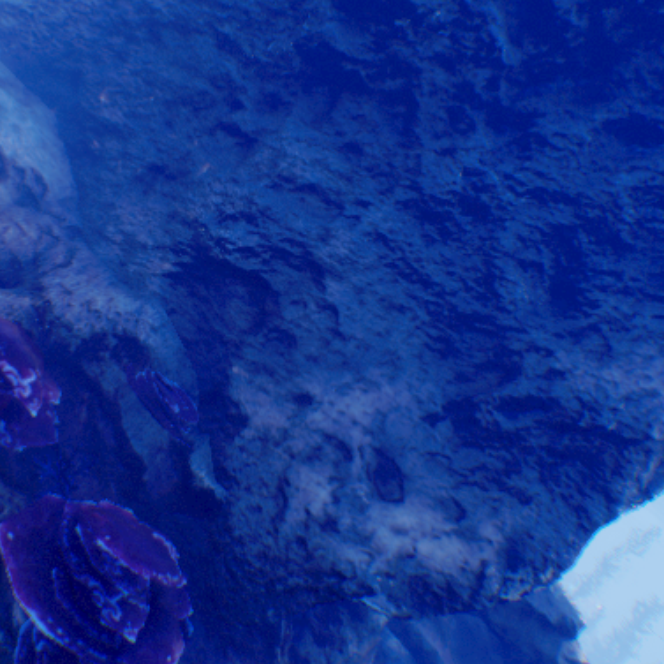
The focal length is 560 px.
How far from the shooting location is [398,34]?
623cm

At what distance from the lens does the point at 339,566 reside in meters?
5.40

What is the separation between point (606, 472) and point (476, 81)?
14.1ft

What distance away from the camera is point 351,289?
6584 mm

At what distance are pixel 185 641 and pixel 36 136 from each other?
20.6 ft

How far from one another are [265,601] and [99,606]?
1.58 meters

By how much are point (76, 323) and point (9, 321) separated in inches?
36.9

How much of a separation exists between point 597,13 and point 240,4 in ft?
12.9

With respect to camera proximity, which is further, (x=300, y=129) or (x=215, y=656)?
(x=300, y=129)

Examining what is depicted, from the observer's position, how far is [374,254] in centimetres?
661

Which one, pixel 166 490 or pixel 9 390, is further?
pixel 166 490

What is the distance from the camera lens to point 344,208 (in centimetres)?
656

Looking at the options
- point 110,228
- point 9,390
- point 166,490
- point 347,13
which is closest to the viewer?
point 9,390

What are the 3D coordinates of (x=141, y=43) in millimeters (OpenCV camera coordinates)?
(-2499, -3800, 6708)

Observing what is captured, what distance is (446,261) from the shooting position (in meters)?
6.76

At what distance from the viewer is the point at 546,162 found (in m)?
6.64

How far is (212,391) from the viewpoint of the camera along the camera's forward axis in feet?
21.0

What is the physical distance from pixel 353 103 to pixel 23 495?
5.51 metres

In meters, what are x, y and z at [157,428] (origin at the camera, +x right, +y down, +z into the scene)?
(-1.93, 1.03, 6.07)

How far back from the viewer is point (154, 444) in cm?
601

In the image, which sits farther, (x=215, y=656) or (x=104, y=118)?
(x=104, y=118)

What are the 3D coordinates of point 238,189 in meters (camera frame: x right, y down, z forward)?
(-1.15, -1.74, 6.57)

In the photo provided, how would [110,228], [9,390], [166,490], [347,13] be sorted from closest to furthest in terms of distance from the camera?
[9,390] < [166,490] < [347,13] < [110,228]
